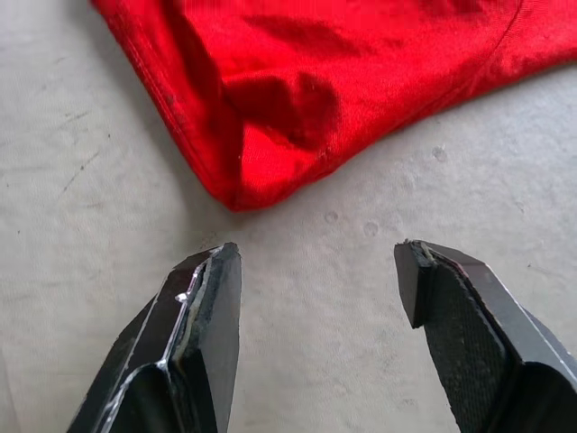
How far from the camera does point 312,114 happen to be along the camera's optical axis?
0.411ft

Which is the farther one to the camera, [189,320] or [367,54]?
[367,54]

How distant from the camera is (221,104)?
0.13 meters

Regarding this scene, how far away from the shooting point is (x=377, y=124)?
131mm

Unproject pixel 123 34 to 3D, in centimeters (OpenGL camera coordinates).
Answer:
(-6.5, 7.1, -13.7)

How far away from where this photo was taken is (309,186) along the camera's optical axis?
13.0cm

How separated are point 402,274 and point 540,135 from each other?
91mm

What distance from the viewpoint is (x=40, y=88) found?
0.455 feet

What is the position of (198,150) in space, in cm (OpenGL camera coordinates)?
(-3.3, 2.3, -12.7)

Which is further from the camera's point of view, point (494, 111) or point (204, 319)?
point (494, 111)

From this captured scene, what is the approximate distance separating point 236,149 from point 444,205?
82 mm

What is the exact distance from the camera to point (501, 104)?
0.481ft

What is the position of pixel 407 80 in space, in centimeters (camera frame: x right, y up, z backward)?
(4.4, 5.1, -13.3)

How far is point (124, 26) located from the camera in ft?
0.45

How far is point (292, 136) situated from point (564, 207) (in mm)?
112

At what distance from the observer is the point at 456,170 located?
14.0 centimetres

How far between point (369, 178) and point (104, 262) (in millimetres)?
101

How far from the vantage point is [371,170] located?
0.14m

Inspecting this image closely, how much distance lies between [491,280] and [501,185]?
0.09m

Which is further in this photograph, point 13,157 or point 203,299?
point 13,157

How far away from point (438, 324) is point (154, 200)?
0.334 feet
